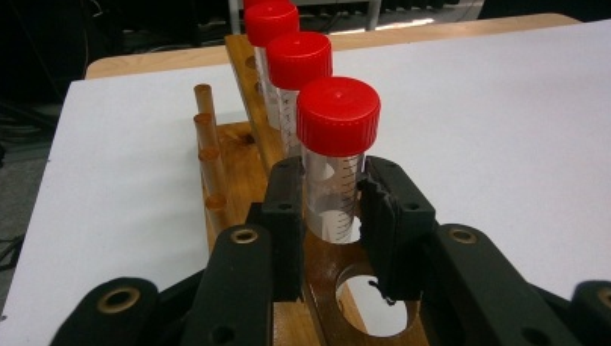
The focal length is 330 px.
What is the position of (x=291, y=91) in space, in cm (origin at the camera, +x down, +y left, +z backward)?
(-2.2, 0.4, -9.0)

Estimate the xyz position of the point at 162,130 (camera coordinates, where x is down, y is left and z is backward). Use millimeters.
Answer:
(-36, 123, -281)

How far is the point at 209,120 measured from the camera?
0.570 feet

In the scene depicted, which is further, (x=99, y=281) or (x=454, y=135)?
(x=454, y=135)

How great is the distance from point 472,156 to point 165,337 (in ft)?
0.900

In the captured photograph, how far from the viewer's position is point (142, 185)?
0.235 metres

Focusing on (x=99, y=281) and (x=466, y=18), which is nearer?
(x=99, y=281)

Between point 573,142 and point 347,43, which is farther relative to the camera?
point 347,43

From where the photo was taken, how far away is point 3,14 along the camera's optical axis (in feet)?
3.308

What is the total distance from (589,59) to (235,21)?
1.458 m

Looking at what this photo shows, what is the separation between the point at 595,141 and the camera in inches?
11.73

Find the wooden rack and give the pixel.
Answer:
(232, 154)

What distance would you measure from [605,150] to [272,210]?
347mm

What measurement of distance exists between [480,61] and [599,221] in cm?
24.9

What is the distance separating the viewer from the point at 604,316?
2.07 inches

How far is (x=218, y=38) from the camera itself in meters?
1.847

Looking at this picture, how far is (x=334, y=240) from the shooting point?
98 millimetres

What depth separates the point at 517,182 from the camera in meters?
0.254
